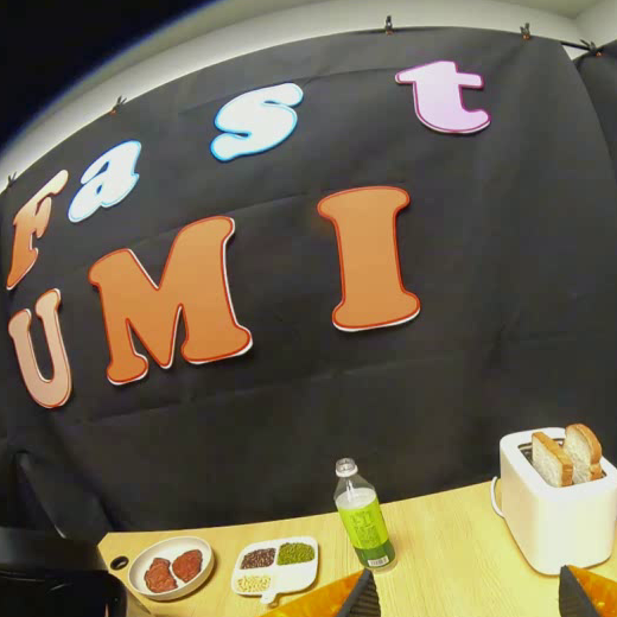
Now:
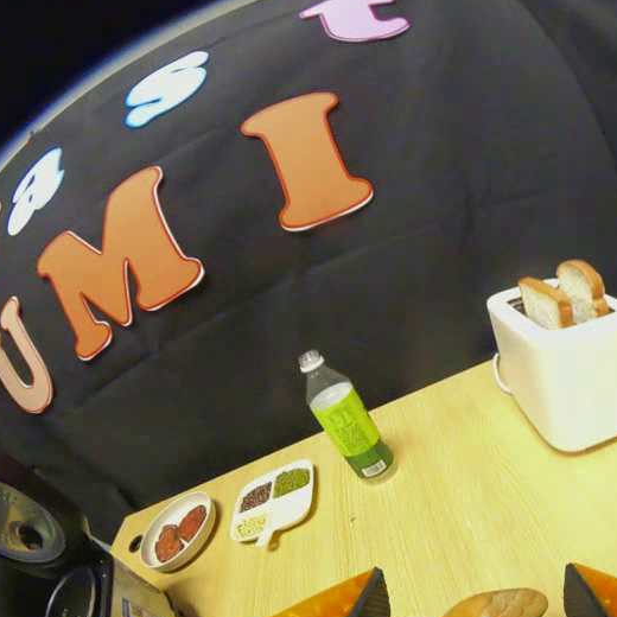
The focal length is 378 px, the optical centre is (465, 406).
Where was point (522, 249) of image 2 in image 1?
[537, 390]
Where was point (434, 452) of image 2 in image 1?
[431, 555]
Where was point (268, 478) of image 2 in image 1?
[272, 545]
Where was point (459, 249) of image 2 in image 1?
[483, 376]
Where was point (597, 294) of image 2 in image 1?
[594, 459]
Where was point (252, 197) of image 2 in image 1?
[312, 281]
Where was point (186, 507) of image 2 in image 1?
[182, 547]
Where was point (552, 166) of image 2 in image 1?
[580, 310]
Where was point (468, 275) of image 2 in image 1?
[484, 405]
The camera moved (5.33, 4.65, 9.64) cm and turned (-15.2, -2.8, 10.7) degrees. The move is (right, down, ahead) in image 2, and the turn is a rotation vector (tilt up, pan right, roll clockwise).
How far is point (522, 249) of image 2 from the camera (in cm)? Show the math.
Same point in image 1: (537, 390)
Lens distortion: too large to triangulate
Depth by eye: about 67.0 cm
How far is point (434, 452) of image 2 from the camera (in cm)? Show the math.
Same point in image 1: (431, 555)
Lens distortion: too large to triangulate
Depth by eye: about 51.4 cm
